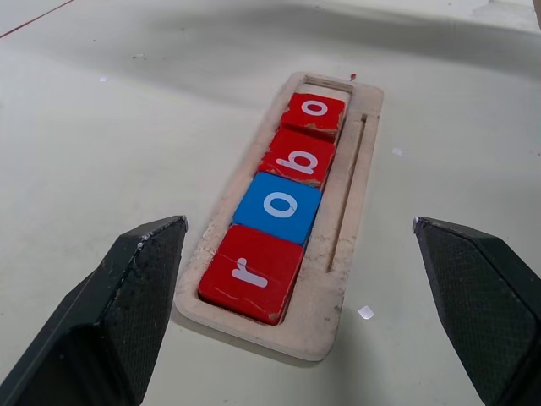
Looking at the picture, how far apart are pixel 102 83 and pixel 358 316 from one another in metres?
0.207

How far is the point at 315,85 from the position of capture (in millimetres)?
220

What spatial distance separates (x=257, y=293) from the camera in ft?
0.403

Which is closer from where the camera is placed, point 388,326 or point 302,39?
point 388,326

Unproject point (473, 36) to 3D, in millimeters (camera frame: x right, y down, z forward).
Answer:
(176, -145, 284)

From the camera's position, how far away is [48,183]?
0.536ft

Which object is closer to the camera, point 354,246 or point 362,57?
point 354,246

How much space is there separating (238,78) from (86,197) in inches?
4.90

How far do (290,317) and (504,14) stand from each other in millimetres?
368

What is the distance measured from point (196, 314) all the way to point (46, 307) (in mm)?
59

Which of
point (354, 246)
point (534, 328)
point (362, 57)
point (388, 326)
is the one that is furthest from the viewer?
point (362, 57)

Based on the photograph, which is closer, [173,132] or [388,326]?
[388,326]

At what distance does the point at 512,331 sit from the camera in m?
0.063

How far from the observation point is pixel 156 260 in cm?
8.0

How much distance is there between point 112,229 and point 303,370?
0.328ft

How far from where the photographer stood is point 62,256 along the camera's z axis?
0.459ft

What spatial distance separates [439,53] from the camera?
0.857 feet

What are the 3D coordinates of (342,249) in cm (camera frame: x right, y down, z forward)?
(3.1, 1.9, 14.0)

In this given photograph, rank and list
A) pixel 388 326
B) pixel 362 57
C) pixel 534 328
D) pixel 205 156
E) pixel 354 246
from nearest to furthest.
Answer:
pixel 534 328 < pixel 388 326 < pixel 354 246 < pixel 205 156 < pixel 362 57

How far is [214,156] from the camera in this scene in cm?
18.0

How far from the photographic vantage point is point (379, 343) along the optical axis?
12.3 cm

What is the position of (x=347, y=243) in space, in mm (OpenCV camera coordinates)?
(33, 17, 143)

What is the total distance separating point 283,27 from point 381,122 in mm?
131
